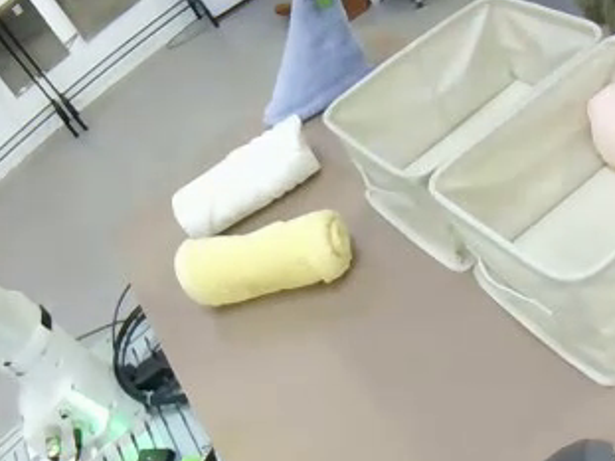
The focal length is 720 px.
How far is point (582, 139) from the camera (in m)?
0.748
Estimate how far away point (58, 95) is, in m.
3.950
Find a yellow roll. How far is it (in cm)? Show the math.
Location: (230, 268)
Edges: (257, 233), (270, 291)
Apparent size = √((270 - 257)² + (291 - 233)²) = 59 px
Real size ≈ 7.0 cm
Depth = focal length × real size / apparent size = 720 × 7.0 / 59 = 85.4 cm
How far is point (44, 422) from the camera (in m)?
1.001
